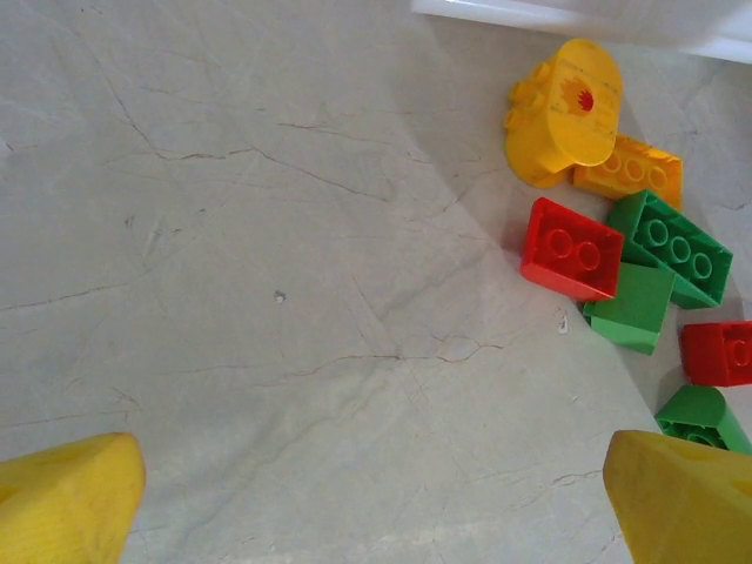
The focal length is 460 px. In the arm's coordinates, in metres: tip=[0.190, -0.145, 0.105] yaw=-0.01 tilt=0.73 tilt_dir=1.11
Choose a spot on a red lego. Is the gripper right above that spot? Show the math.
Red lego: pixel (572, 253)
Spot straight below the gripper: (286, 419)
Offset right in the picture ≈ 0.120 m
Offset up in the picture ≈ 0.069 m
Picture right, in the arm's axes = (cos(yaw), sin(yaw)) = (cos(-0.01), sin(-0.01)) = (1.000, -0.010)
Picture up, in the arm's axes = (-sin(yaw), cos(yaw)) = (0.010, 1.000)
Move = offset right × picture right + offset up × picture up = 0.120 × (1.000, -0.010) + 0.069 × (0.010, 1.000) = (0.121, 0.068) m
New position = tip + move = (0.190, -0.145) + (0.121, 0.068) = (0.311, -0.077) m
Length of the move = √(0.121² + 0.068²) = 0.139 m
Lined up (within 0.02 m)? 0.139 ≥ 0.02, so no
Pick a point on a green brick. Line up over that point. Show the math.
Green brick: pixel (662, 240)
Spot straight below the gripper: (286, 419)
Offset right in the picture ≈ 0.175 m
Offset up in the picture ≈ 0.080 m
Picture right, in the arm's axes = (cos(yaw), sin(yaw)) = (cos(-0.01), sin(-0.01)) = (1.000, -0.010)
Picture up, in the arm's axes = (-sin(yaw), cos(yaw)) = (0.010, 1.000)
Move = offset right × picture right + offset up × picture up = 0.175 × (1.000, -0.010) + 0.080 × (0.010, 1.000) = (0.176, 0.078) m
New position = tip + move = (0.190, -0.145) + (0.176, 0.078) = (0.366, -0.067) m
Length of the move = √(0.176² + 0.078²) = 0.193 m
Lined up before moving (within 0.02 m)? 0.193 ≥ 0.02, so no
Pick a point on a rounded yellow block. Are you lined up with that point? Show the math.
Rounded yellow block: pixel (562, 118)
Spot straight below the gripper: (286, 419)
Offset right in the picture ≈ 0.109 m
Offset up in the picture ≈ 0.125 m
Picture right, in the arm's axes = (cos(yaw), sin(yaw)) = (cos(-0.01), sin(-0.01)) = (1.000, -0.010)
Picture up, in the arm's axes = (-sin(yaw), cos(yaw)) = (0.010, 1.000)
Move = offset right × picture right + offset up × picture up = 0.109 × (1.000, -0.010) + 0.125 × (0.010, 1.000) = (0.110, 0.124) m
New position = tip + move = (0.190, -0.145) + (0.110, 0.124) = (0.300, -0.021) m
Length of the move = √(0.110² + 0.124²) = 0.166 m
Lined up (within 0.02 m)? 0.166 ≥ 0.02, so no
